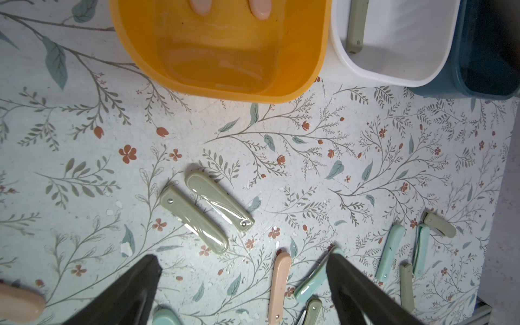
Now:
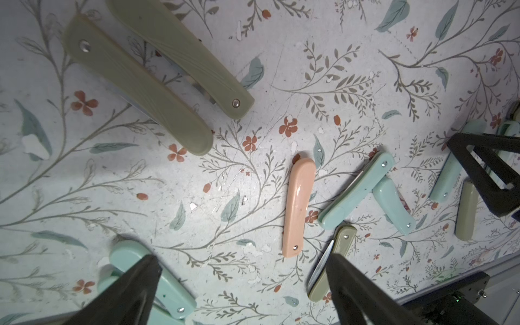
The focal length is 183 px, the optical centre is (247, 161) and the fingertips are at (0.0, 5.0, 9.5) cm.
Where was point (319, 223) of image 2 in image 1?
[294, 297]
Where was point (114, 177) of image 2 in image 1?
[165, 266]
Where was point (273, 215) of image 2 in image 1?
[262, 291]
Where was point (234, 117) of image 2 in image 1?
[242, 230]
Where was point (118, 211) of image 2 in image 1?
[162, 288]
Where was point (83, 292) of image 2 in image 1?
out of view
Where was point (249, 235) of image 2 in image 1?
[244, 305]
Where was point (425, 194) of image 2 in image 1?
[371, 274]
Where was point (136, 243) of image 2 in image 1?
[169, 311]
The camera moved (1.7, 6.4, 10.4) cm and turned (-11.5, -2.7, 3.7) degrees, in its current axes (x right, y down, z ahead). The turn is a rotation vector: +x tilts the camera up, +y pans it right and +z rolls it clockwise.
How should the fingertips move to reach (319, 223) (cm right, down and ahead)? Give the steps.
Match in image 1: (294, 297)
Lens distortion: small, but non-square pixels can throw off triangulation
Estimated depth ≈ 19.8 cm
Right of the camera ≈ 7.8 cm
Down from the camera ≈ 6.3 cm
Offset = (right, down, depth) - fingertips = (7.8, 6.3, 19.8) - (0.0, 5.0, 9.5) = (7.8, 1.3, 10.3) cm
Between the fingers? no
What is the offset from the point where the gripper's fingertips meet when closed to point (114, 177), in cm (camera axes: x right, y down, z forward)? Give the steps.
Match in image 1: (165, 266)
Lens distortion: small
Corrected for the turn = (165, 266) rotated by (11.5, 2.7, -3.7) degrees = (187, 224)
Parallax in x = 187 - 114 = 73 px
Pixels from centre = 187 - 247 = -60 px
Depth = (focal length * move right - pixels from centre * move ahead) / parallax = (183 * 1.7 - (-60) * 10.4) / 73 = (311.1 - (-624)) / 73 = 935.1 / 73 = 12.8 cm
Right of the camera = (x - centre x) * depth / focal length = (114 - 247) * 12.8 / 183 = -9.3 cm
Down from the camera = (y - centre y) * depth / focal length = (177 - 161) * 12.8 / 183 = 1.1 cm
Offset = (right, down, depth) - fingertips = (-9.3, 1.1, 12.8) - (0.0, 5.0, 9.5) = (-9.3, -3.9, 3.3) cm
Between the fingers? no
